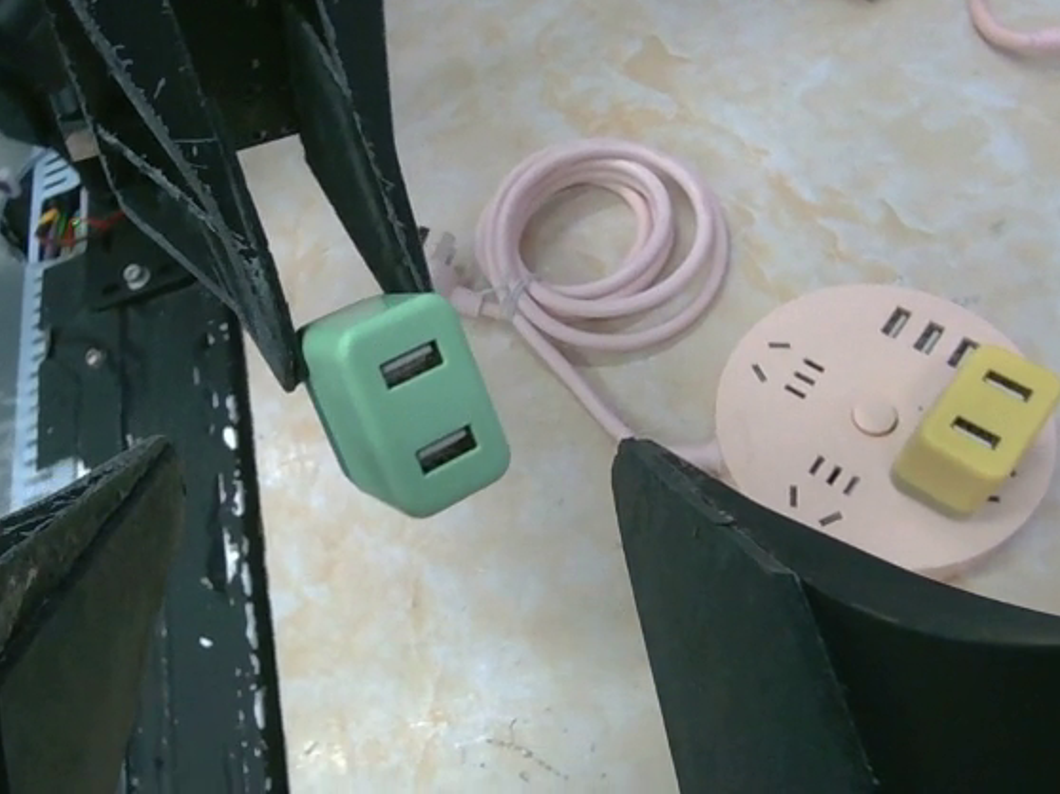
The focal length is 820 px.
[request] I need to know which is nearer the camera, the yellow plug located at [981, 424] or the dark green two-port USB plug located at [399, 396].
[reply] It's the dark green two-port USB plug.
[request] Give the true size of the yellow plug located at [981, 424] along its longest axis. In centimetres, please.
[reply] 5.0 centimetres.
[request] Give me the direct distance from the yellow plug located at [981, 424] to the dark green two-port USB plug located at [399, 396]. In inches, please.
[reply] Just about 7.3 inches.
